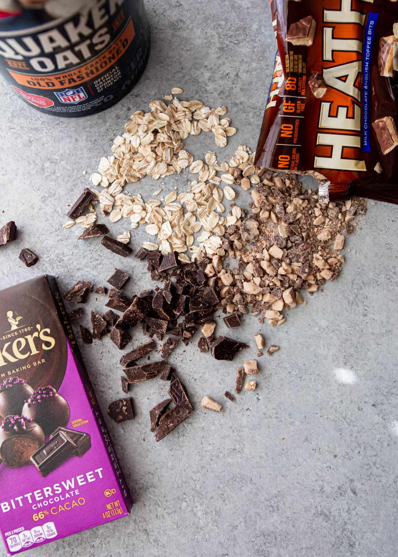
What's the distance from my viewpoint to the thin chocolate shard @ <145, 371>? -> about 7.0 inches
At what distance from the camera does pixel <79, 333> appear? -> about 7.1 inches
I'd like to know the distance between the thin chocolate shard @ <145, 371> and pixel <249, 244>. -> about 2.2 inches
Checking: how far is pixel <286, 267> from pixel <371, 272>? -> about 1.2 inches
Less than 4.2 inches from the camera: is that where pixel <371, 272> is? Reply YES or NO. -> NO
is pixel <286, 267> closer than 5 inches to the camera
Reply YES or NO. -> NO
